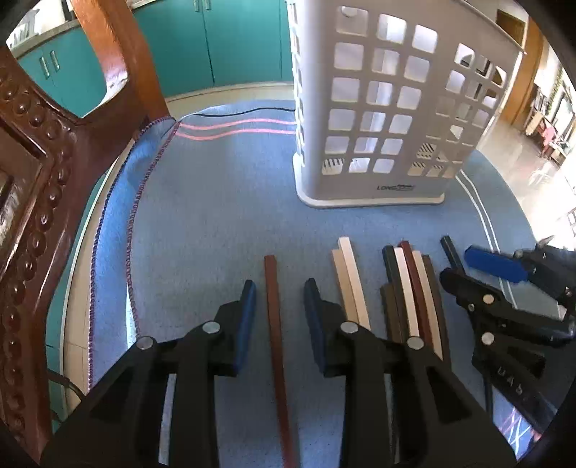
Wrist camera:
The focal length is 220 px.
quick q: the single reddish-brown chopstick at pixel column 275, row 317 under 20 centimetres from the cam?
yes
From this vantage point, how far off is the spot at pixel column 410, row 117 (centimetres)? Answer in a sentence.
Measured from the camera, the spot at pixel column 410, row 117 is 9.0 centimetres away.
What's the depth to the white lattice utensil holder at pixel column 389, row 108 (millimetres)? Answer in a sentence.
The camera is separated from the white lattice utensil holder at pixel column 389, row 108 by 86 millimetres.
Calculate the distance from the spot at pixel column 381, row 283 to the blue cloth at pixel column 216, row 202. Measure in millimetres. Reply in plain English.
Straight-line distance, the spot at pixel column 381, row 283 to the blue cloth at pixel column 216, row 202: 122 millimetres.
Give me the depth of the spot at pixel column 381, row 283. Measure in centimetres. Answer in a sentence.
The spot at pixel column 381, row 283 is at a depth of 12.2 centimetres.
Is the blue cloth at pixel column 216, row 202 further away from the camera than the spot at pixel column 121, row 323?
yes
